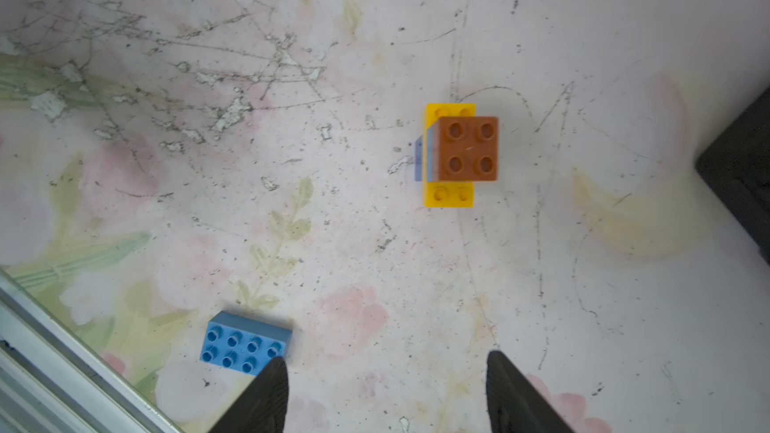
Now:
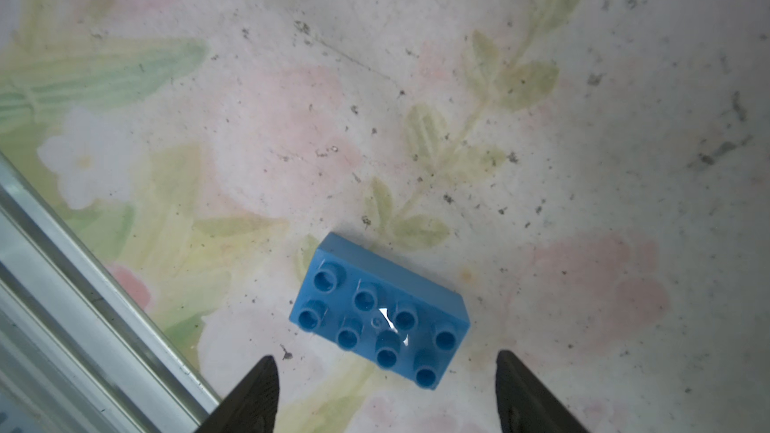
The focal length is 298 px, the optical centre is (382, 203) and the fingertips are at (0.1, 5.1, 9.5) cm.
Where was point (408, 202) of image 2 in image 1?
[257, 289]
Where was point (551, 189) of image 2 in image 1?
[321, 271]
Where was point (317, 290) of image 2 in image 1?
[209, 341]
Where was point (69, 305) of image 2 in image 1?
[76, 382]
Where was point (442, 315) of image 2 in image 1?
[270, 341]
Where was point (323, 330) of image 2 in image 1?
[215, 360]
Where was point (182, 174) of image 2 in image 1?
[141, 295]
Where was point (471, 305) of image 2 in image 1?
[297, 334]
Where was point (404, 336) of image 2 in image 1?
[255, 356]
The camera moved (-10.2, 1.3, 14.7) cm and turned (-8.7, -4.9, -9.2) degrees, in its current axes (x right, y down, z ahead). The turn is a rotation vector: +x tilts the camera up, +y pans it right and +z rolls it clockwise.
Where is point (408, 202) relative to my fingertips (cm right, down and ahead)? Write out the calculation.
Same point in image 1: (257, 289)
Lens distortion: small
Without the rotation = (257, 289) rotated by (8.7, 4.9, 9.2) degrees = (281, 222)
Parallax in x = 281 − 408 = -127 px
Pixels from centre = 281 − 382 = -101 px
Depth = (focal length × move right − pixels from centre × move ahead) ÷ parallax = (298 × (-10.2) − (-101) × 14.7) ÷ (-127) = (-3039.6 − (-1484.7)) ÷ (-127) = -1554.9 ÷ (-127) = 12.2 cm
Right of the camera = (x − centre x) × depth ÷ focal length = (408 − 382) × 12.2 ÷ 298 = 1.1 cm
Down from the camera = (y − centre y) × depth ÷ focal length = (202 − 203) × 12.2 ÷ 298 = 0.0 cm
Offset = (right, down, depth) − fingertips = (1.1, 0.0, 12.2) − (0.1, 5.1, 9.5) = (1.0, -5.1, 2.7) cm
Is that point where the fingertips would close? no
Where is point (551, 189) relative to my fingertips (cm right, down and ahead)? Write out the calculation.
Same point in image 1: (321, 271)
Lens distortion: small
Without the rotation = (321, 271) rotated by (8.7, 4.9, 9.2) degrees = (342, 216)
Parallax in x = 342 − 551 = -209 px
Pixels from centre = 342 − 382 = -40 px
Depth = (focal length × move right − pixels from centre × move ahead) ÷ parallax = (298 × (-10.2) − (-40) × 14.7) ÷ (-209) = (-3039.6 − (-588)) ÷ (-209) = -2451.6 ÷ (-209) = 11.7 cm
Right of the camera = (x − centre x) × depth ÷ focal length = (551 − 382) × 11.7 ÷ 298 = 6.6 cm
Down from the camera = (y − centre y) × depth ÷ focal length = (189 − 203) × 11.7 ÷ 298 = -0.5 cm
Offset = (right, down, depth) − fingertips = (6.6, -0.5, 11.7) − (0.1, 5.1, 9.5) = (6.5, -5.6, 2.2) cm
Is that point where the fingertips would close? no
